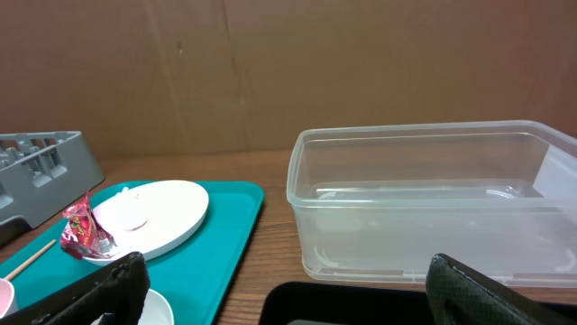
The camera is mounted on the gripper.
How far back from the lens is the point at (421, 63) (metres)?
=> 0.540 metres
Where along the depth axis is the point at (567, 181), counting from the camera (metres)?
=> 0.328 metres
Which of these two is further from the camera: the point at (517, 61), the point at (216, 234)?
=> the point at (517, 61)
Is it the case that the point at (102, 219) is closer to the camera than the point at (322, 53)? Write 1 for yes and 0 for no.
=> 1
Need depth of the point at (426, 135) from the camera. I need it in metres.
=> 0.410 metres
